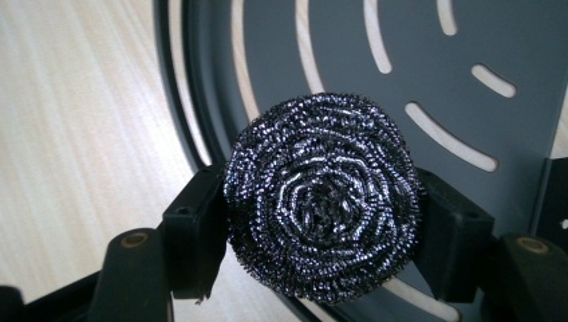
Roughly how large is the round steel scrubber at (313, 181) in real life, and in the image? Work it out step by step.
Actual size ≈ 5.0 cm
Opposite edges: (284, 102), (357, 297)
Size in pixels = √((357 − 284)² + (297 − 102)²) = 208 px
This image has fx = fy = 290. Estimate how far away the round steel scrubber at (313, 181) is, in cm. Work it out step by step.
Distance from the camera = focal length × actual size ÷ size in pixels = 290 × 5.0 ÷ 208 = 7.0 cm
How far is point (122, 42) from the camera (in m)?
0.190
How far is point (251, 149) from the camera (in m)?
0.070
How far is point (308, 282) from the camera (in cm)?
6.8
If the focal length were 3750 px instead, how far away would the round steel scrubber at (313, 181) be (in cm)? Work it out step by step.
Distance from the camera = focal length × actual size ÷ size in pixels = 3750 × 5.0 ÷ 208 = 90.1 cm
